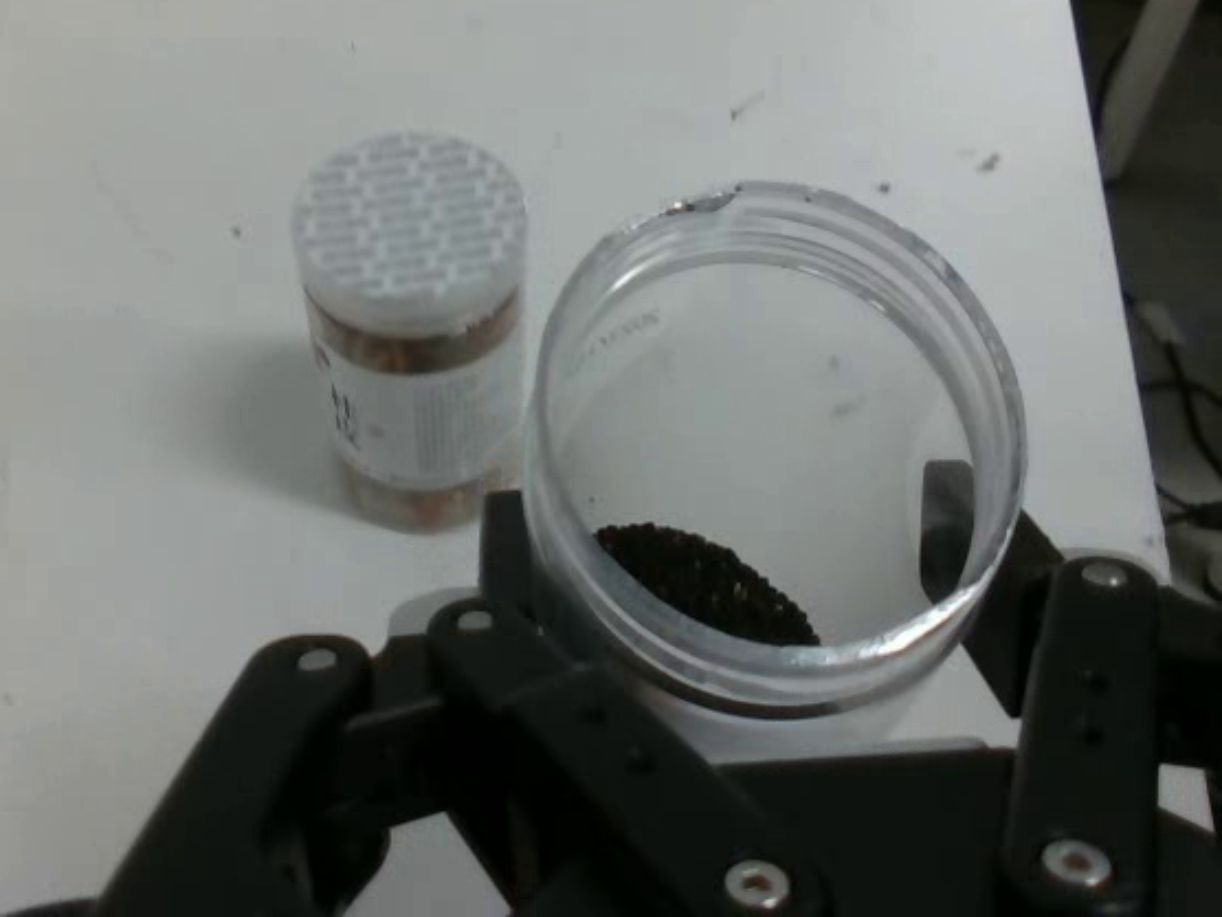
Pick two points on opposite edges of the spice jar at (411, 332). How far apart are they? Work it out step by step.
True size ≈ 5.8 cm
Edge pixels: (310, 332), (519, 332)
Apparent size = 519 - 310 = 209 px
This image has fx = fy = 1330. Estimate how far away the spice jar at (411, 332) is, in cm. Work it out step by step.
Distance from the camera = focal length × true size / apparent size = 1330 × 5.8 / 209 = 36.9 cm
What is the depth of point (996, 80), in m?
0.570
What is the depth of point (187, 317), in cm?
48.6
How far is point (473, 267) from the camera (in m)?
0.346
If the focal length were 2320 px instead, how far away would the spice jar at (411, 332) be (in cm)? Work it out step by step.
Distance from the camera = focal length × true size / apparent size = 2320 × 5.8 / 209 = 64.4 cm
